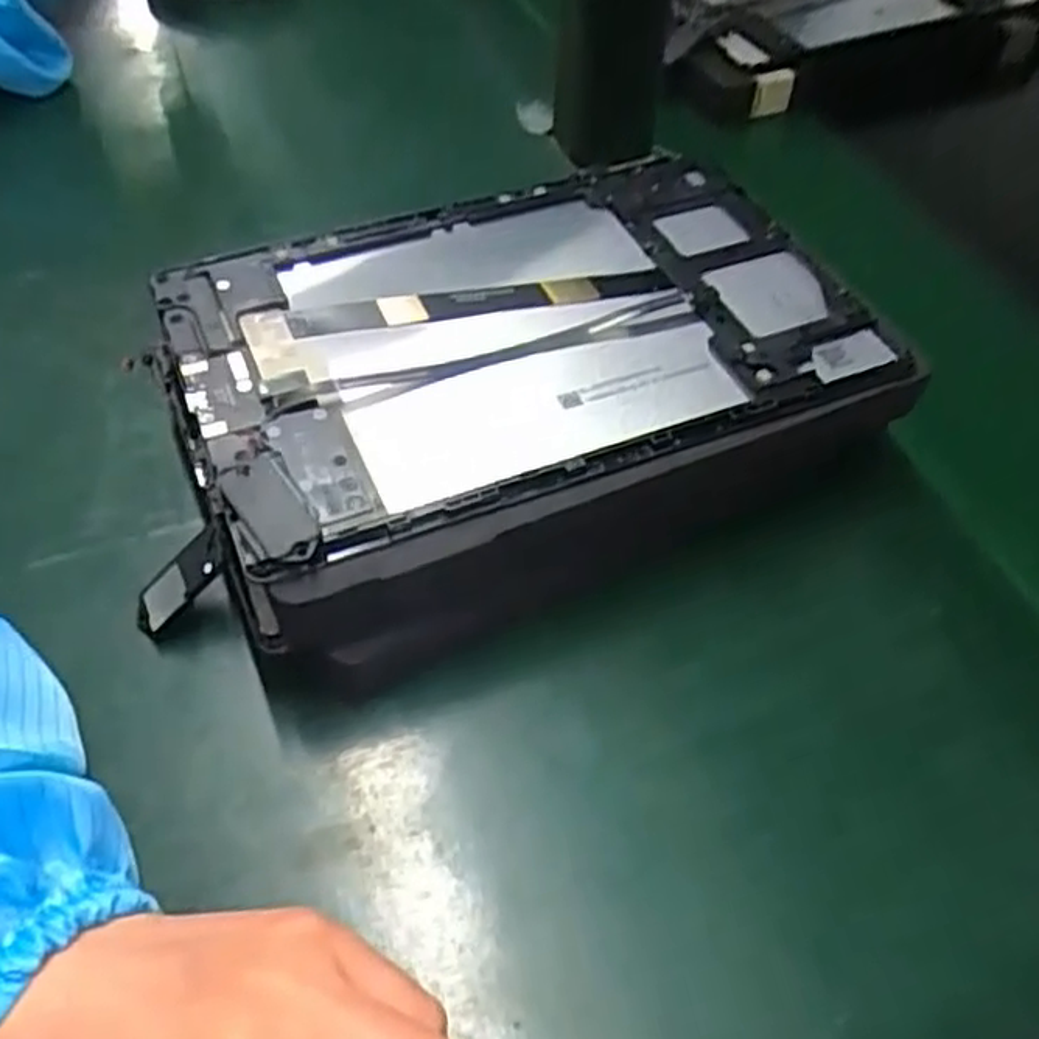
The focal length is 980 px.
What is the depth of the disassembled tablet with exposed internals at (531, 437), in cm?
36.5
